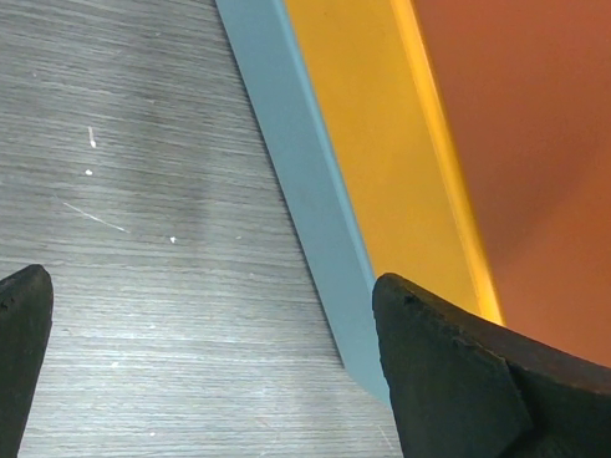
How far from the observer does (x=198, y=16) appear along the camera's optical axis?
0.27 meters

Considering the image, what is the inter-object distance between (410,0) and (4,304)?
12.8 cm

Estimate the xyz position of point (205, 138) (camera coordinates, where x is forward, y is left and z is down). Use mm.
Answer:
(281, 53, -48)

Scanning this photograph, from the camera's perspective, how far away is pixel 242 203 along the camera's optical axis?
293 mm

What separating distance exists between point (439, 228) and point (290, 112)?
97 millimetres

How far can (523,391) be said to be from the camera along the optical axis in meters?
0.08

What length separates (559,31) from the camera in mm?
117

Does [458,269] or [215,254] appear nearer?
[458,269]

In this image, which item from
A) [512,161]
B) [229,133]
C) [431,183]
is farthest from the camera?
[229,133]

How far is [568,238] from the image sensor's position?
0.14 metres

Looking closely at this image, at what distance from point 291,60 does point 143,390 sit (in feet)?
0.61

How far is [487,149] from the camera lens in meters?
0.15

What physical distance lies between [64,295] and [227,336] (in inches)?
3.60

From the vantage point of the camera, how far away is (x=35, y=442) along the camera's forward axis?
10.22 inches

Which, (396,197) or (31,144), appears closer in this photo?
(396,197)

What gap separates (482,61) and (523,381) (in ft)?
0.28

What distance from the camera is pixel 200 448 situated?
0.30 m

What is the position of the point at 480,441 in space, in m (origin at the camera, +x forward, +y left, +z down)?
(0.094, -0.028, 0.035)

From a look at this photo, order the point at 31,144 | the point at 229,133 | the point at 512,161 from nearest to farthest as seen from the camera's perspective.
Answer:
the point at 512,161, the point at 31,144, the point at 229,133

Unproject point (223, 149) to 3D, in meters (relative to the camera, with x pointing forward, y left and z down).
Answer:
(0.286, 0.045, -0.043)

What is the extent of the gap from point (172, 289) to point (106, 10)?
0.15 meters

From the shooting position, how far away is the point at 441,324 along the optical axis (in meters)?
0.11

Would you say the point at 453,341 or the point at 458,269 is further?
the point at 458,269
